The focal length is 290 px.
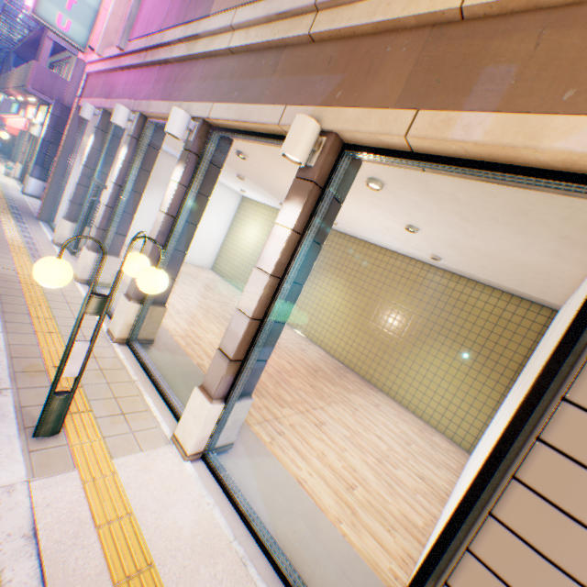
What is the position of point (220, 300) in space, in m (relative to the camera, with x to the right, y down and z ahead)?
(-2.84, 0.27, 11.45)

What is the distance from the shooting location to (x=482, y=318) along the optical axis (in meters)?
8.35

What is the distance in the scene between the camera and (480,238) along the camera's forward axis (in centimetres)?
477

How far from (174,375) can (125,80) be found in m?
7.74

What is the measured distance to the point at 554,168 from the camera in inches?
83.5

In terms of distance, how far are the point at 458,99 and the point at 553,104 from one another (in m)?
0.66

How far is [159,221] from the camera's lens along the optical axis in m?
5.23

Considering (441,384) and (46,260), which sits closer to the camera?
(46,260)

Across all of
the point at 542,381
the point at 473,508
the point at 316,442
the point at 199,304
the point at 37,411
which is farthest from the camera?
the point at 199,304

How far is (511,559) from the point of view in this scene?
1717 millimetres

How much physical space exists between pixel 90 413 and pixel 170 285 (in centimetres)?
266

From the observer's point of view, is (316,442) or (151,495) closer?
(151,495)

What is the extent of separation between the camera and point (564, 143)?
1944 millimetres

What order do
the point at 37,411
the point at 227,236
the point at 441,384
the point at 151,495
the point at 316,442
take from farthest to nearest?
the point at 227,236 → the point at 441,384 → the point at 316,442 → the point at 37,411 → the point at 151,495

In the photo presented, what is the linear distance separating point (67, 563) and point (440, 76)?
4.99 m

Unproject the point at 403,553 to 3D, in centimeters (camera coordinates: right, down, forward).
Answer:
(143, 339, 382)

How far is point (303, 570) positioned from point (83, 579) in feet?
6.56

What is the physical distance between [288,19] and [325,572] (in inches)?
256

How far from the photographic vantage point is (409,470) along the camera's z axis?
5816 mm

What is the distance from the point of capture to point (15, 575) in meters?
2.08

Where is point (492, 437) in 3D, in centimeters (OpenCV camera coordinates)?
(228, 165, 335)

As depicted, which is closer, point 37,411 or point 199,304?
point 37,411

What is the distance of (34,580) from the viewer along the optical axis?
211cm
